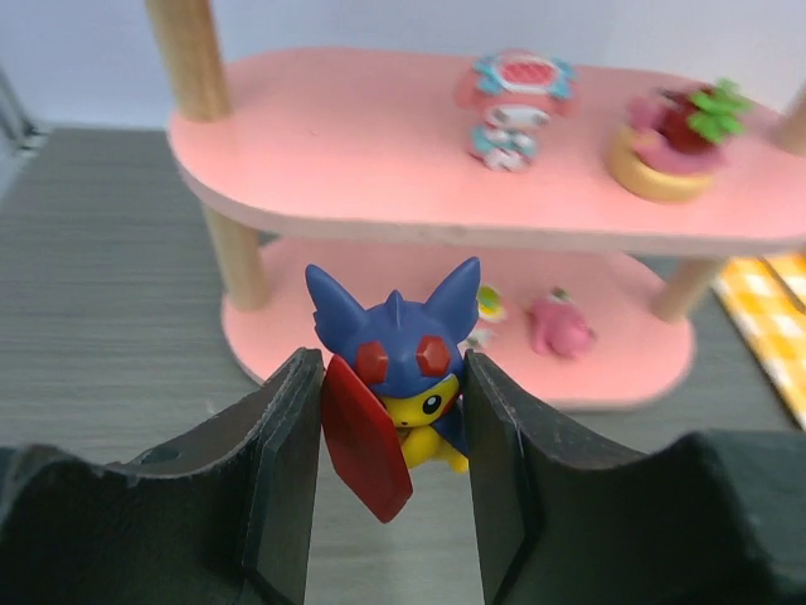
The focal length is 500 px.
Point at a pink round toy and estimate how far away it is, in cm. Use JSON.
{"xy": [561, 330], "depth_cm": 37.5}
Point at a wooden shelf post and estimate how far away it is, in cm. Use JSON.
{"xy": [183, 24], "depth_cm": 22.7}
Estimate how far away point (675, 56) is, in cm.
60.2
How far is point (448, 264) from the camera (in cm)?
45.0
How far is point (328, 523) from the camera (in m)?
0.33
